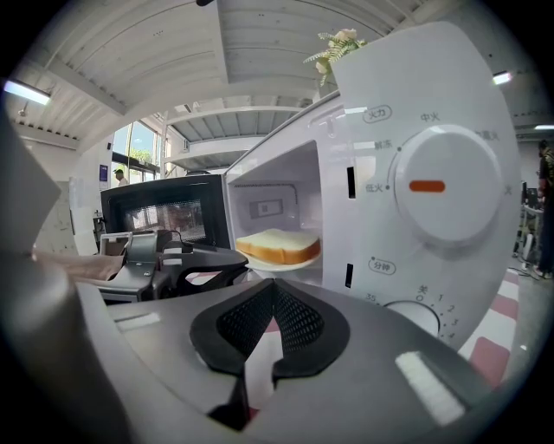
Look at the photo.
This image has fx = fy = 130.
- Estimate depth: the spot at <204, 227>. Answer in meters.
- 0.331 meters
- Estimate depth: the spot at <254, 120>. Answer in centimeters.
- 126.9 centimeters
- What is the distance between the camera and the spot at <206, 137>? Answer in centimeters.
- 148.7 centimeters
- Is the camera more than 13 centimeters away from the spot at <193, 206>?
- yes
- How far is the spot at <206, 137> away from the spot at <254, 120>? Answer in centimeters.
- 72.4 centimeters
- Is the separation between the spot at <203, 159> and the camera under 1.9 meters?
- yes
